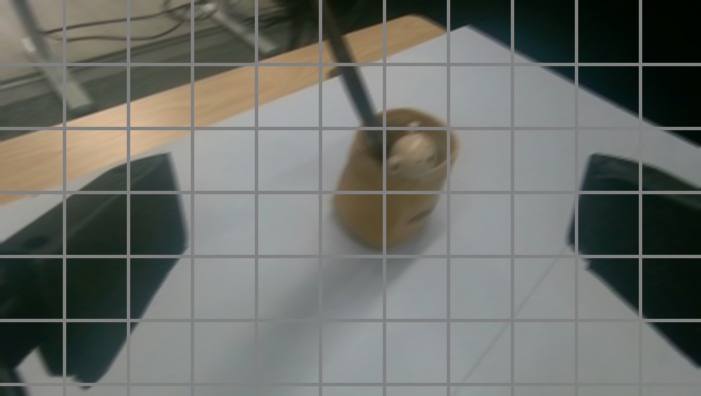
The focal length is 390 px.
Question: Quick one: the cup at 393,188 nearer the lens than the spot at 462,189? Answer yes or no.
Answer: Yes

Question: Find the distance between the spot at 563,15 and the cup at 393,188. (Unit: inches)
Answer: 21.0 inches

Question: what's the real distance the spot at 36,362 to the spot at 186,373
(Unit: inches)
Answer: 3.2 inches

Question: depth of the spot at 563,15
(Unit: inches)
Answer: 23.6 inches

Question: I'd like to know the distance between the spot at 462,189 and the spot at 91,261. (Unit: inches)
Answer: 13.1 inches

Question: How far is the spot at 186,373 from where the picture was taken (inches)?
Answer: 8.7 inches

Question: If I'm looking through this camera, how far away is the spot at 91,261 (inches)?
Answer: 2.4 inches

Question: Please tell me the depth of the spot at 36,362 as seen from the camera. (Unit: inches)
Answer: 8.4 inches

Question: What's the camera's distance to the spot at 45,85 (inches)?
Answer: 52.7 inches

